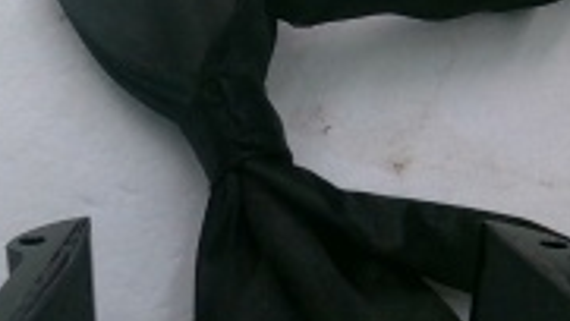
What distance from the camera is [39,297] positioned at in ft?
0.240

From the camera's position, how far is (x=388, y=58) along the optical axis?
0.456 feet

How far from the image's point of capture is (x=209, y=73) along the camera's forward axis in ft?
0.386

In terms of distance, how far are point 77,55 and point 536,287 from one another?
0.094m

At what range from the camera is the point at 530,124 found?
0.137 m

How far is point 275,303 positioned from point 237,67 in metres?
0.041

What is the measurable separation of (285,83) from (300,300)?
0.047 meters

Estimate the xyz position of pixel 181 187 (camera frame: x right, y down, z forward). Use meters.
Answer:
(-0.019, 0.005, 0.125)

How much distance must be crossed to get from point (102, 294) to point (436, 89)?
74 mm

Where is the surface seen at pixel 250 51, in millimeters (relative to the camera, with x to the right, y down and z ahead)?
(-6, -18, 120)

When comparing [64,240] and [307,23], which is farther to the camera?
[307,23]

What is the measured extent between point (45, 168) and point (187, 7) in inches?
1.54

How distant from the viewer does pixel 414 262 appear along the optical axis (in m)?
0.096

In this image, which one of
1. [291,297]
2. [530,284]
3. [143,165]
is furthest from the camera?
[143,165]

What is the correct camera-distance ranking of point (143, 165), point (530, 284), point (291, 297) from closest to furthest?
point (530, 284) < point (291, 297) < point (143, 165)

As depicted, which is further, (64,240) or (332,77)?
(332,77)

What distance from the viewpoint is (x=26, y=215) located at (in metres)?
0.121

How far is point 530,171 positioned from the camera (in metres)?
0.133

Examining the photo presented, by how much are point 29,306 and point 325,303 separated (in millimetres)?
49

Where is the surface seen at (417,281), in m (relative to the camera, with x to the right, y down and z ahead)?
(0.018, 0.017, 0.097)

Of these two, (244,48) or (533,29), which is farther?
(533,29)

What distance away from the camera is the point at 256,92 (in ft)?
0.384

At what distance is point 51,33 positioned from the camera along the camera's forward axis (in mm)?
134
